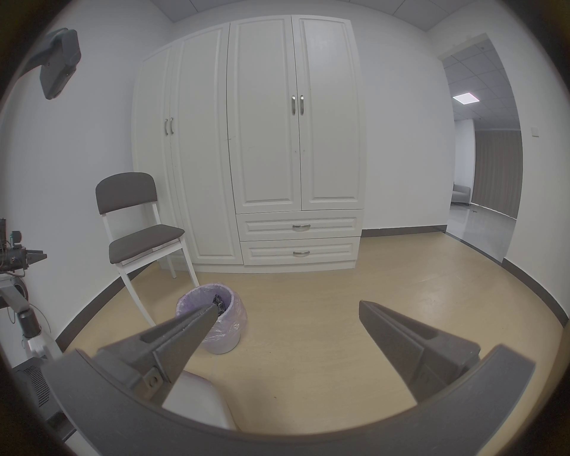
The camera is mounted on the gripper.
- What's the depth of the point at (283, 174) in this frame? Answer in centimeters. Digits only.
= 83.5
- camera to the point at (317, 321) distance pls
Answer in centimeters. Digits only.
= 67.2
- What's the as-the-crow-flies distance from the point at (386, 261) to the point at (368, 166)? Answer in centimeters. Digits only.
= 89.8
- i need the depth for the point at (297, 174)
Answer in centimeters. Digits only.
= 83.4
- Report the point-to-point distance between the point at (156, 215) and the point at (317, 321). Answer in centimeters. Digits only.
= 116.0
